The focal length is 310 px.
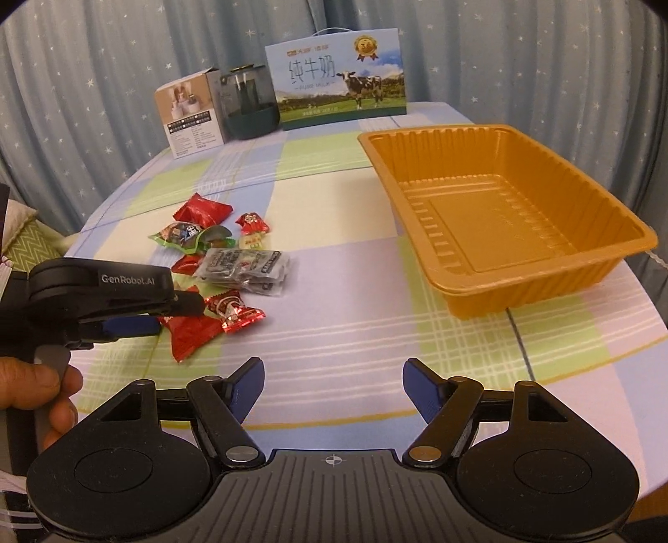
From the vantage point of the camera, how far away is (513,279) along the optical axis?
0.487 feet

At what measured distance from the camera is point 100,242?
40.7 cm

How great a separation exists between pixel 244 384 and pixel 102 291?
88 millimetres

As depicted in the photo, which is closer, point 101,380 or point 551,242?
point 101,380

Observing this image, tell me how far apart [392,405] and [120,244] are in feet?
1.41

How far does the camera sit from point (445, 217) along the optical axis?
0.990 feet

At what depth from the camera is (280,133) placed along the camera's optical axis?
60.6cm

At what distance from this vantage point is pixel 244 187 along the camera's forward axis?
0.42 m

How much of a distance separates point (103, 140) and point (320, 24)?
779 mm

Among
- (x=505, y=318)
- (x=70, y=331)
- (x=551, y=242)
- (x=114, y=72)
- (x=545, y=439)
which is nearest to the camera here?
(x=545, y=439)

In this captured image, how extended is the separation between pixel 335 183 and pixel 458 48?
65.9cm

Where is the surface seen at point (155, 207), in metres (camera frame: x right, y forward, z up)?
(-0.295, 0.447, 0.134)

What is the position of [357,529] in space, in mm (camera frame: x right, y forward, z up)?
(4, 38, -37)

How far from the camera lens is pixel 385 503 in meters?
0.04

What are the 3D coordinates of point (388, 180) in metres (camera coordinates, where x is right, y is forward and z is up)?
(0.045, 0.243, 0.089)

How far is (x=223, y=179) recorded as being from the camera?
1.498ft

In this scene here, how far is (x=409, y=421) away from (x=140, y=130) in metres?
1.07

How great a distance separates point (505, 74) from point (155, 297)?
97.7 cm

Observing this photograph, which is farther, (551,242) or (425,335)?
(551,242)

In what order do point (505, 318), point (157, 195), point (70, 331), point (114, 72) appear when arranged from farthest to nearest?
point (114, 72) → point (157, 195) → point (505, 318) → point (70, 331)

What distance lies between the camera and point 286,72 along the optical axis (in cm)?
52.4

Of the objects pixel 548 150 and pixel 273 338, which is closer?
pixel 273 338

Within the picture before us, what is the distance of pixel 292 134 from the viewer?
582mm
